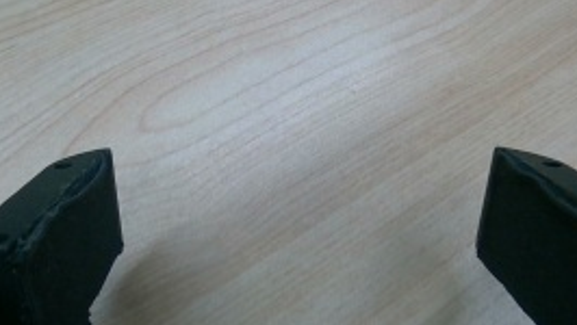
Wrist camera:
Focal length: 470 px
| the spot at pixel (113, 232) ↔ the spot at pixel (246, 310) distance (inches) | 1.3 |
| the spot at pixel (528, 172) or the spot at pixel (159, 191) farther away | spot at pixel (159, 191) |
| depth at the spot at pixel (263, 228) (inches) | 4.4 |
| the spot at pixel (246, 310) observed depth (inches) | 4.0 |
